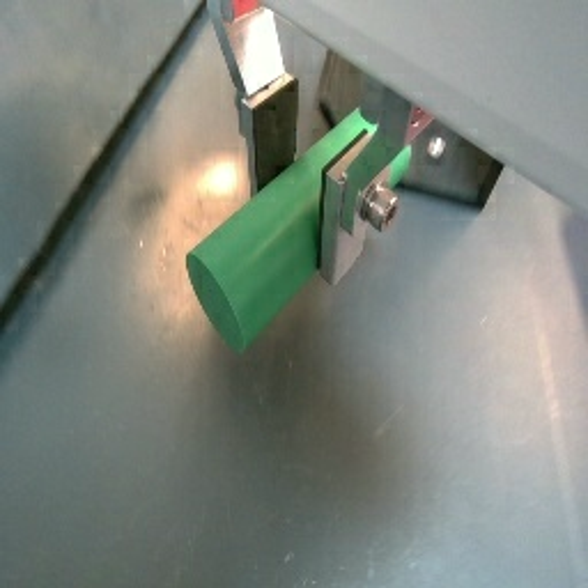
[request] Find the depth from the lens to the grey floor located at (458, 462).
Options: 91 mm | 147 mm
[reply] 147 mm
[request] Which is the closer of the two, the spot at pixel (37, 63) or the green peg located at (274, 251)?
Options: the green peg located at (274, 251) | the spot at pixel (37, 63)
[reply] the green peg located at (274, 251)
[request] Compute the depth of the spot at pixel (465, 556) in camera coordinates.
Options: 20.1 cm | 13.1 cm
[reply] 13.1 cm
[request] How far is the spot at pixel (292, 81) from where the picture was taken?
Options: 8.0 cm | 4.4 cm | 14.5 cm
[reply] 14.5 cm
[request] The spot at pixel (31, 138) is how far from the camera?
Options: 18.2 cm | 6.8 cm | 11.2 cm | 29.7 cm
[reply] 18.2 cm
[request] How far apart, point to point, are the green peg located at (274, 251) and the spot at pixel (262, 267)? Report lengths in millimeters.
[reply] 7 mm.
